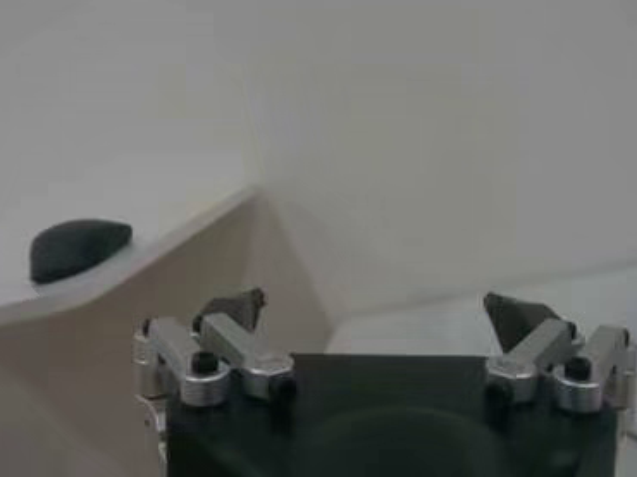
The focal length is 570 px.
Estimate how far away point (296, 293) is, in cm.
75.1
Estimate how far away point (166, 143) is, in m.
0.742
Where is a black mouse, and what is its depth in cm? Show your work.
Position in the image: (73, 245)
Edges: (31, 261), (132, 227)
Size in pixels = sqrt((132 - 31)^2 + (261 - 227)^2) = 107 px
Physical size ≈ 9.1 cm
Depth = focal length * physical size / size in pixels = 570 * 9.1 / 107 = 48.5 cm
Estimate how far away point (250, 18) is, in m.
0.683
